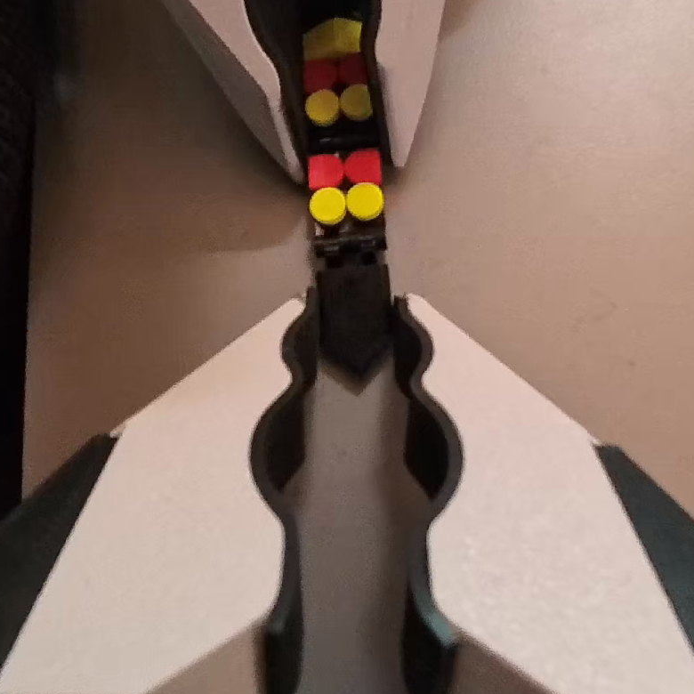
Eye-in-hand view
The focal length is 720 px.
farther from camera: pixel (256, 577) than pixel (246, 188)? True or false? false
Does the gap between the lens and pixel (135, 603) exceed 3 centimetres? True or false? true
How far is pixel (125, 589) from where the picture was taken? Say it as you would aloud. seven centimetres
